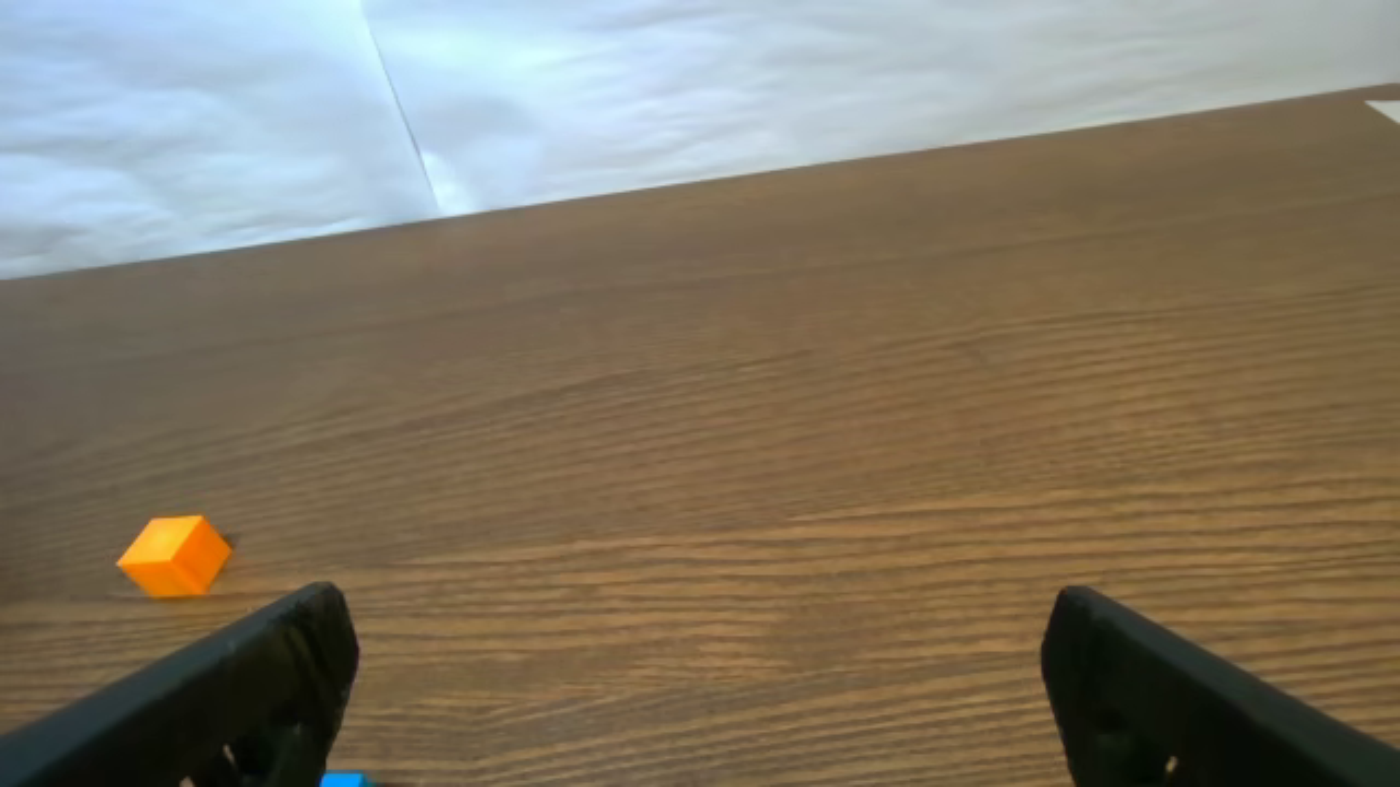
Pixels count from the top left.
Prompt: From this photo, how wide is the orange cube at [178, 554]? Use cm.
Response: It's about 3.9 centimeters across.

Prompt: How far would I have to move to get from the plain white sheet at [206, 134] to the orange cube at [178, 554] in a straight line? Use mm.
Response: Estimated: 428 millimeters.

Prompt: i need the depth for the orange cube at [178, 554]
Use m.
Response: Estimated at 0.317 meters.

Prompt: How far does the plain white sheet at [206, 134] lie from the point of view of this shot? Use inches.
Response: Approximately 23.0 inches.

